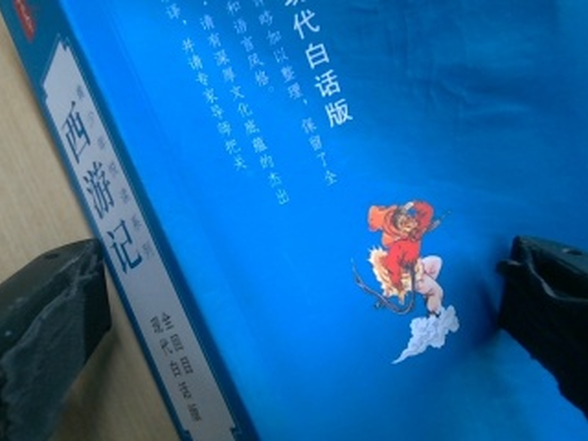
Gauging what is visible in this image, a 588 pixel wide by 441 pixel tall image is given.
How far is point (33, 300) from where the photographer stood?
0.059 metres

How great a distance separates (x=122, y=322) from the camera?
0.303ft

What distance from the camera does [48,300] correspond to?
6.3cm

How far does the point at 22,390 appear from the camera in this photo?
0.053 m
